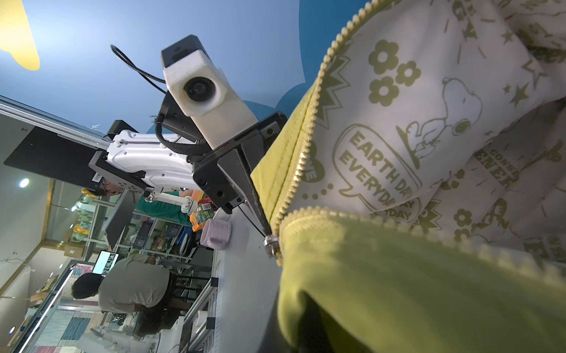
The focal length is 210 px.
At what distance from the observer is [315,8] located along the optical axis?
521 mm

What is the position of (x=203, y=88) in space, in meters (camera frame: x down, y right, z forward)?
(-0.058, -0.055, 0.145)

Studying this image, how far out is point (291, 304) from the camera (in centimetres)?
7.0

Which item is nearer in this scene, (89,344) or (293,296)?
(293,296)

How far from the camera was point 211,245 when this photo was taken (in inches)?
30.82

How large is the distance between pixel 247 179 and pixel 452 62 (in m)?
0.14

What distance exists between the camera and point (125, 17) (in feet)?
1.58

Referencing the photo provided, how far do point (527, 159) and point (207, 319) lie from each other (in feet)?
2.61

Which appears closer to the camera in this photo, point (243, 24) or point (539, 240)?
point (539, 240)

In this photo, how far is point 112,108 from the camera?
63.3 centimetres

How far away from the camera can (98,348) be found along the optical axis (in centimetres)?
80.2

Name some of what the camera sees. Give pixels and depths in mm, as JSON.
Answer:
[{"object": "metal zipper slider", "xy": [271, 244], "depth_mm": 124}]

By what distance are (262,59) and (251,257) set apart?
531 millimetres

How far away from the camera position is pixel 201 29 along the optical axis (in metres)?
0.52

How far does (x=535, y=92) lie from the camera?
11.2 cm

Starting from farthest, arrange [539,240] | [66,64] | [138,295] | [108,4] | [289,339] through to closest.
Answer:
[138,295] → [66,64] → [108,4] → [539,240] → [289,339]

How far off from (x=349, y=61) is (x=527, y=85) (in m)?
0.11

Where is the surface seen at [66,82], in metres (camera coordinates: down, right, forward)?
(-0.235, -0.578, 0.571)
